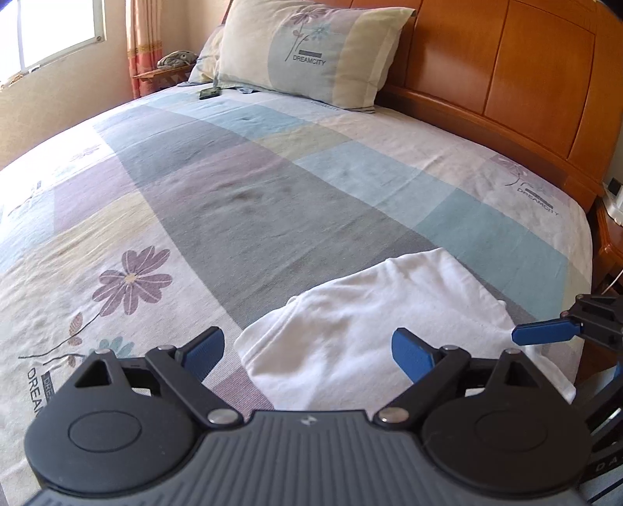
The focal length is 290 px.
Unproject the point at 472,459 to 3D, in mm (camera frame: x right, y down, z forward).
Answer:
(34, 41, 43)

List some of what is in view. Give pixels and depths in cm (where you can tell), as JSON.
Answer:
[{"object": "pillow", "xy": [311, 50], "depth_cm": 64.4}, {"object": "nightstand", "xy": [611, 241]}, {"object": "white garment", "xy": [370, 323], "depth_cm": 22.8}, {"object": "wooden headboard", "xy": [526, 78]}, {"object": "patchwork bedsheet", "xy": [233, 217], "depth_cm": 36.5}]

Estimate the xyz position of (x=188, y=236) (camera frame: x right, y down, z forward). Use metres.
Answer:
(-0.149, -0.033, 0.340)

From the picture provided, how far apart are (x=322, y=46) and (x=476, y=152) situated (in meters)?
0.486

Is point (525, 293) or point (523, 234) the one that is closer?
point (525, 293)

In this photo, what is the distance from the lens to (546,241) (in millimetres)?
354

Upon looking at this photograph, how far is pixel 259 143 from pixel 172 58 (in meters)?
1.401

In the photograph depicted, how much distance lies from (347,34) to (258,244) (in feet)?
2.123

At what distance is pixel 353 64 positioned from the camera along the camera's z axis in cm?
62.7

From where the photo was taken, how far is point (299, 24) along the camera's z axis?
630 millimetres

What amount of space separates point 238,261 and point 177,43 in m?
2.419

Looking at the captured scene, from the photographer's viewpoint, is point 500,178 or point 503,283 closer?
point 503,283

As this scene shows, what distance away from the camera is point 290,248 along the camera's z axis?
1.079 ft

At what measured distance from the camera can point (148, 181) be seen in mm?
432

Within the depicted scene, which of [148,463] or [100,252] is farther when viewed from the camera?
[100,252]

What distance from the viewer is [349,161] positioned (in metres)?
0.488

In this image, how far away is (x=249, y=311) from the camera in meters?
0.268

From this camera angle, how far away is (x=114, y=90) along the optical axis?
1.532 m
